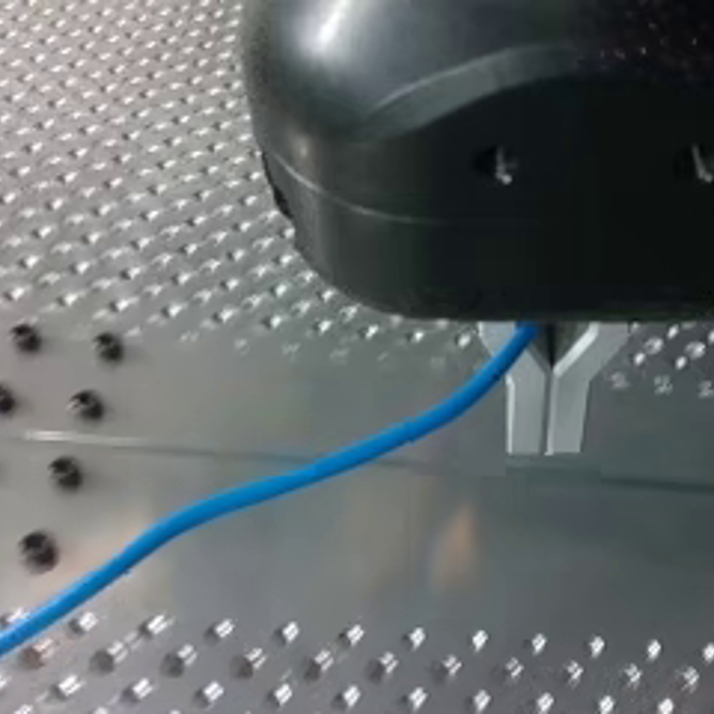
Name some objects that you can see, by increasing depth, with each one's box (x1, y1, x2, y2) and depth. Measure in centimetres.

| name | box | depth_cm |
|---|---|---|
| small black bolt | [18, 530, 57, 571] | 28.4 |
| small black bolt | [48, 455, 83, 491] | 30.5 |
| small black bolt | [68, 390, 104, 419] | 32.5 |
| small black bolt | [9, 324, 42, 354] | 34.1 |
| small black bolt | [95, 333, 125, 363] | 34.6 |

